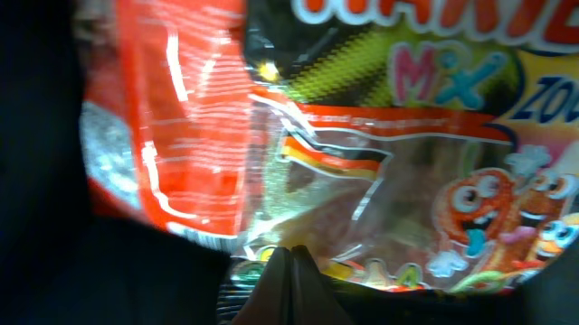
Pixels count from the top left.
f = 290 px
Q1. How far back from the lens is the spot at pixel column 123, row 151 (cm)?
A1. Approximately 9.9 centimeters

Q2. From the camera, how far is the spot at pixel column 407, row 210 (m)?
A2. Approximately 0.089 meters

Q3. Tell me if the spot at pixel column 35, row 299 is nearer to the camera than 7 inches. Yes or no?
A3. Yes

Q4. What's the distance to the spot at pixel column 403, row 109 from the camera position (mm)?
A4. Approximately 77 millimeters

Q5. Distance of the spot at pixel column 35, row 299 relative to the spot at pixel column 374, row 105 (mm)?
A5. Approximately 138 millimeters

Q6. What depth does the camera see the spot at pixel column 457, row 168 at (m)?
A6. Approximately 0.085 meters

